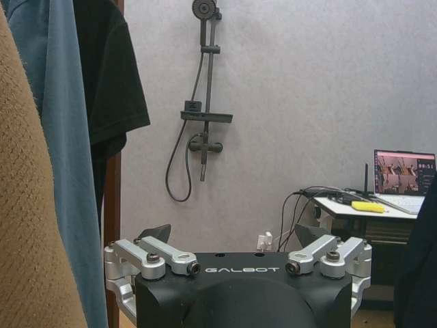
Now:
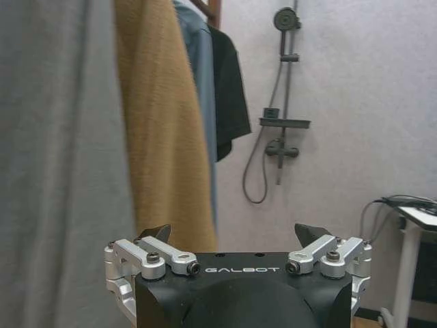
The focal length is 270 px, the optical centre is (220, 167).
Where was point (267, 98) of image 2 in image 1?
[188, 91]
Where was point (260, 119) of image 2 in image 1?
[182, 112]
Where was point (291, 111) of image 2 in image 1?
[213, 105]
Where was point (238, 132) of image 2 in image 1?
[133, 124]
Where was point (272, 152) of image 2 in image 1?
[195, 147]
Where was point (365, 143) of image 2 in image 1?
[284, 137]
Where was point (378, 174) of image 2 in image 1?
[296, 167]
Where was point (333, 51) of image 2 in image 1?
[253, 45]
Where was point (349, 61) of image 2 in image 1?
[268, 56]
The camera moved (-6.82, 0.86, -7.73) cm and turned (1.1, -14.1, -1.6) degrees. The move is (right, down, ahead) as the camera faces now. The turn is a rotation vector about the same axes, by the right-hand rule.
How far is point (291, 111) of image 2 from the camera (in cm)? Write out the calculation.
Same point in image 1: (213, 105)
Lens distortion: small
With the camera's turn undone = (213, 105) rotated by (-1.1, 14.1, 1.6) degrees = (282, 110)
Parallax in x = 282 − 291 = -9 px, too small to triangulate
Estimated depth ≈ 156.8 cm
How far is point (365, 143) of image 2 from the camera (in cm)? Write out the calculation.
Same point in image 1: (284, 137)
Lens distortion: small
With the camera's turn undone = (284, 137) rotated by (-1.1, 14.1, 1.6) degrees = (361, 143)
Parallax in x = 361 − 365 = -4 px, too small to triangulate
Estimated depth ≈ 148.7 cm
